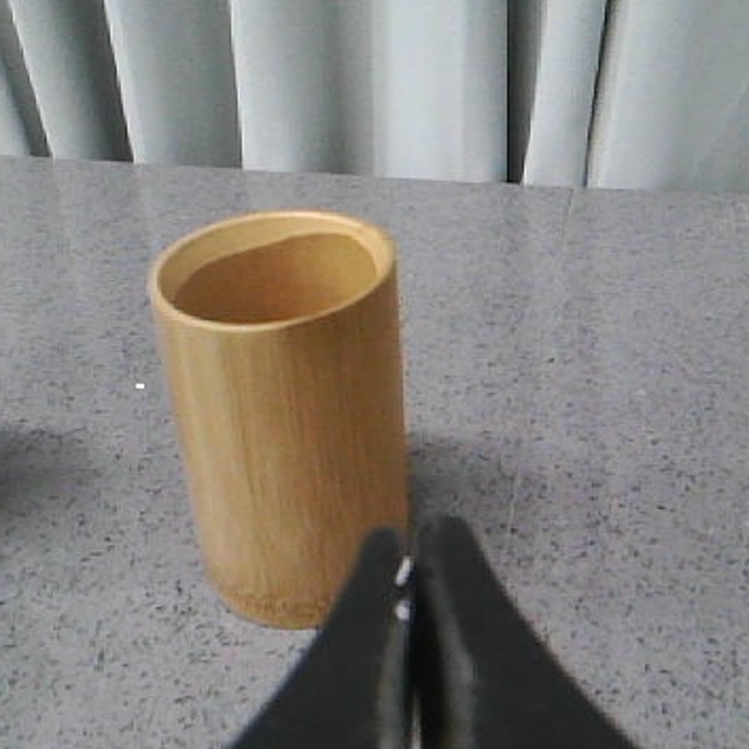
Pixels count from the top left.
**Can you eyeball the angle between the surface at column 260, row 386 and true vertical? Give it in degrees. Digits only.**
1

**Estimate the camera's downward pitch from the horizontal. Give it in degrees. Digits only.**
34

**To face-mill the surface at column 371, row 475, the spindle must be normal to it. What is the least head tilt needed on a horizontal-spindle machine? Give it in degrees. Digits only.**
2

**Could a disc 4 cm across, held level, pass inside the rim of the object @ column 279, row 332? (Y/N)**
Y.

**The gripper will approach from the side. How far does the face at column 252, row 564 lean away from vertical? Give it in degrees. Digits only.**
3

